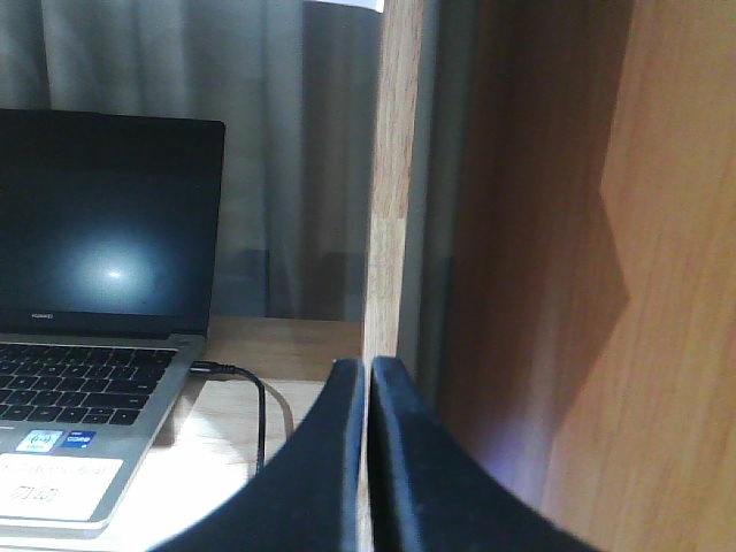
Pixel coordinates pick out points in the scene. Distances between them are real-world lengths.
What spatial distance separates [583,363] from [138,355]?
372 mm

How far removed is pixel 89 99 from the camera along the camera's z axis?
0.641 meters

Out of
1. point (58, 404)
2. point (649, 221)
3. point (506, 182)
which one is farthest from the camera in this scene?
point (506, 182)

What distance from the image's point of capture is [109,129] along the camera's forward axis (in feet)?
1.884

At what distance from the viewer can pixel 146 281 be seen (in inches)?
21.93

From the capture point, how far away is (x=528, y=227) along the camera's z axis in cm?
47.8

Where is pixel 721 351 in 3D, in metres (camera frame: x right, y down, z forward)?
(0.167, 0.044, 0.266)

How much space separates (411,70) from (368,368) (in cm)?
13.9

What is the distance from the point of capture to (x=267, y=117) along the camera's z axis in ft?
2.201

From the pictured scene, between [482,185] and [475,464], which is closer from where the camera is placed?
[475,464]

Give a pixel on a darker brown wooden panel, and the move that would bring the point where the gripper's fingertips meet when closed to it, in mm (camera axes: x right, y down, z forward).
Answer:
(644, 288), offset (156, -13, 198)

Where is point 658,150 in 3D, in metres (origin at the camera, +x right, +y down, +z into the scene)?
(0.161, -0.058, 0.312)

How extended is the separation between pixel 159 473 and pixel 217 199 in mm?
276

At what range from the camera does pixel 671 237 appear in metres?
0.300

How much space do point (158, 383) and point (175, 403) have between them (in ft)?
0.076

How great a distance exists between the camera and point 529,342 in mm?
463

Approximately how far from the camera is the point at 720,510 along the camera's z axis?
267 millimetres

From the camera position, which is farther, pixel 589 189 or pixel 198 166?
pixel 198 166
